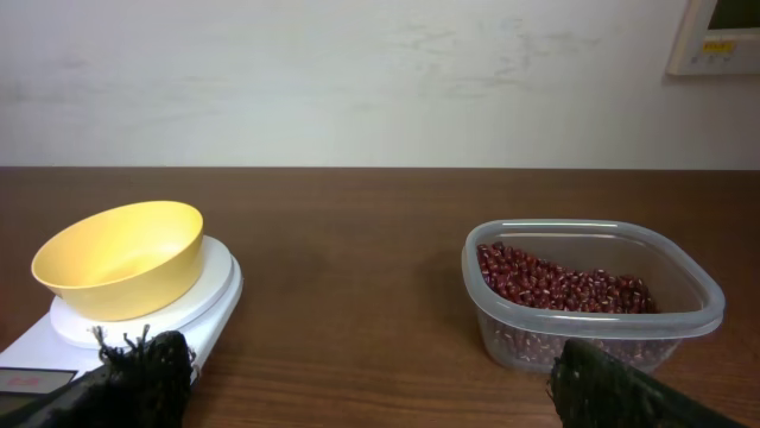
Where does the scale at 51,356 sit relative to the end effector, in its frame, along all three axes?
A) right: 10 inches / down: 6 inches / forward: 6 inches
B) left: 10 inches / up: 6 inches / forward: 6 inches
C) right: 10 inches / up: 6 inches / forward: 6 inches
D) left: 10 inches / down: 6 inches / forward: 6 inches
D
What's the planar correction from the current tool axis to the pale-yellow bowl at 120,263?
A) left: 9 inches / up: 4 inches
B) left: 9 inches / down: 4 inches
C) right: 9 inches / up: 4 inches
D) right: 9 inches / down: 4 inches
B
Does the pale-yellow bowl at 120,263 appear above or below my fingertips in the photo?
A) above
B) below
A
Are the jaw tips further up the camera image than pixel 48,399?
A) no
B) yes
B
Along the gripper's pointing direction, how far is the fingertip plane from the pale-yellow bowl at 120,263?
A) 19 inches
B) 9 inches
B
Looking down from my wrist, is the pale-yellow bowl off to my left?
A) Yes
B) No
A
